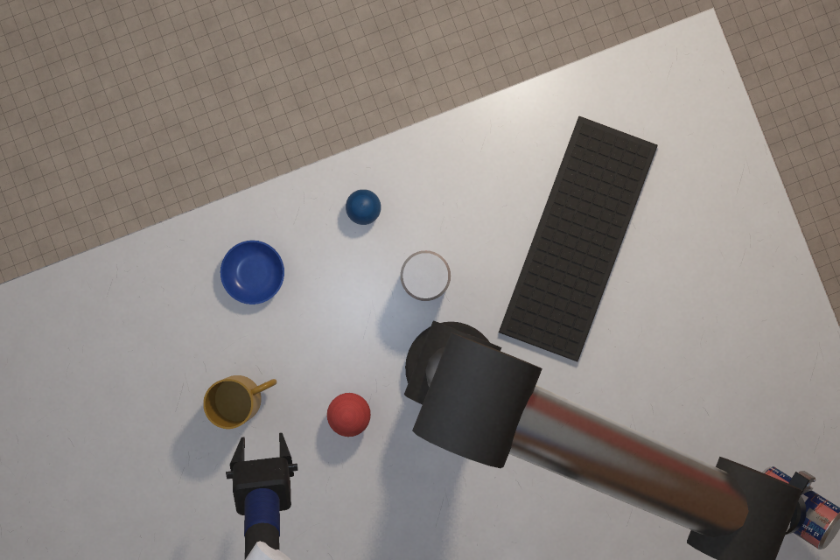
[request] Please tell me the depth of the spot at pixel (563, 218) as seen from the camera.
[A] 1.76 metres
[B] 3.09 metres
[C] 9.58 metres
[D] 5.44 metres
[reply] A
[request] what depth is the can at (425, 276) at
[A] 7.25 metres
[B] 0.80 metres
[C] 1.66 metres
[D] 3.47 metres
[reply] C
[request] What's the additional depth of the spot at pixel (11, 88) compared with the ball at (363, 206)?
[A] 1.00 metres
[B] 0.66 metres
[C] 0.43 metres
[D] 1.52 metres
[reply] A
